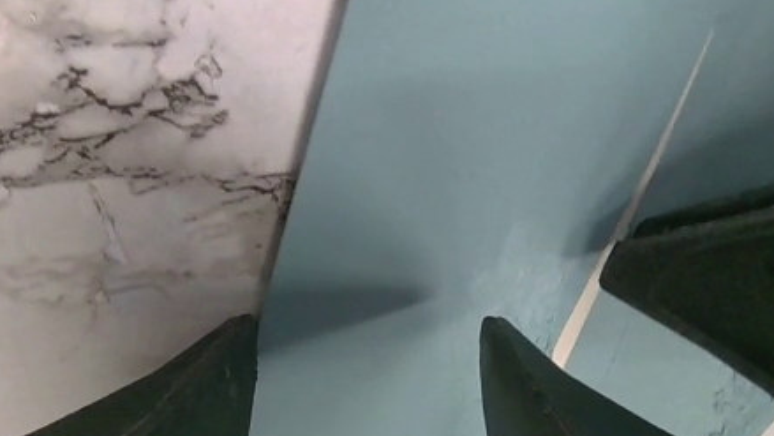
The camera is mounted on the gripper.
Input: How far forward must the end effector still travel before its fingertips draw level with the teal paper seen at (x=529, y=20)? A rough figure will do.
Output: 5 centimeters
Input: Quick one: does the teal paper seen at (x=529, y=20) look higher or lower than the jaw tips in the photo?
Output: higher
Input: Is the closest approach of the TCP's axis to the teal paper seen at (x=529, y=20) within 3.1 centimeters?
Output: no
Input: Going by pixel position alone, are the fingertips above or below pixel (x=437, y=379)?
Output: above
